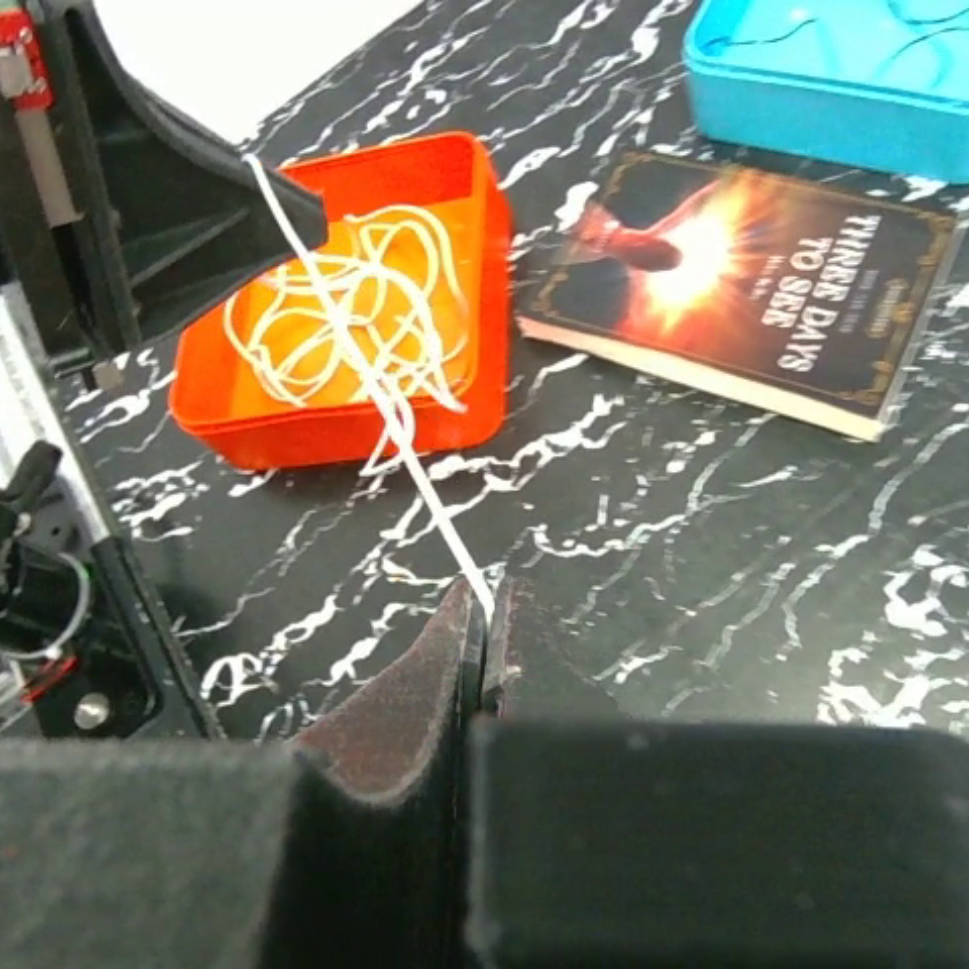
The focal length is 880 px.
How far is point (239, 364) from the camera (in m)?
0.567
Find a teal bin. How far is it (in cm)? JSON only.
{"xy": [879, 85], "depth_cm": 46.0}
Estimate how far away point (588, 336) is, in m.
0.490
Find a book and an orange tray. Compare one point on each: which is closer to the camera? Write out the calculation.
Book: at (741, 281), depth ≈ 48.7 cm
Orange tray: at (433, 172), depth ≈ 55.6 cm
Comparison: 48.7 < 55.6
Answer: book
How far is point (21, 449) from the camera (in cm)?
60.3
